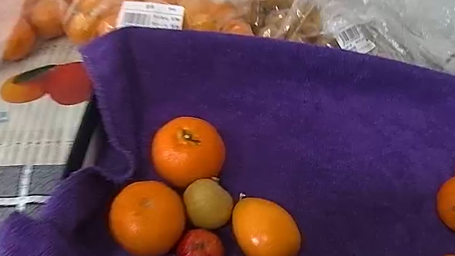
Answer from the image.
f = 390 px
**Question:** In the real world, how wide is the yellow-green fruit near (x=207, y=202) in metres?
**Answer:** 0.025

**Question:** Need the closer of the purple towel and the small red fruit near (x=199, y=248) to the camera.
**Answer:** small red fruit

**Question:** Quick check: how far is the purple towel near (x=328, y=114) from the yellow-green fruit near (x=207, y=202) in metres?
**Answer:** 0.134

